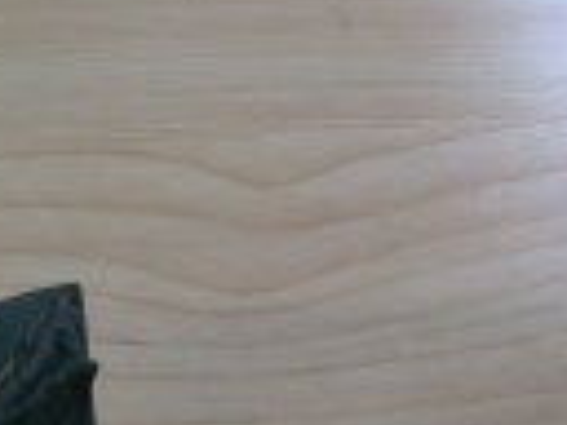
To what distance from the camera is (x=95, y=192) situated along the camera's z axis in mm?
177

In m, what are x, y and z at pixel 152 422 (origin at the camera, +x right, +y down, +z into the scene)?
(-0.019, 0.031, 0.139)

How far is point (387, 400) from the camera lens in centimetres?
13.8

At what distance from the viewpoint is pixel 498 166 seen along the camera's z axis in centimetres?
17.2

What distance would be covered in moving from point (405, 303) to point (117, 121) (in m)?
0.07

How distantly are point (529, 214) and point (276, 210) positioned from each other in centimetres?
4.4

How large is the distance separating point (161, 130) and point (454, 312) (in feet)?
0.23

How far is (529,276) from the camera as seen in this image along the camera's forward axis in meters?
0.15

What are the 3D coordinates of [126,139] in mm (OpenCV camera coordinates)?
(-29, -13, 187)

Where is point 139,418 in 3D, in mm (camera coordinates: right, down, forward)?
(-21, 30, 140)

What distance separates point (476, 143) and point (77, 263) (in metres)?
0.07

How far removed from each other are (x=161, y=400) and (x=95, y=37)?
98 mm

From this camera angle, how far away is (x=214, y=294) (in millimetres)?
156

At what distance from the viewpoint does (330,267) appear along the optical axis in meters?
0.16

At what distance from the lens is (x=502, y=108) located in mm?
185

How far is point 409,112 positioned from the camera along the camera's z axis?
0.608 feet

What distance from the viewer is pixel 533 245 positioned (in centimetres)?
15.8
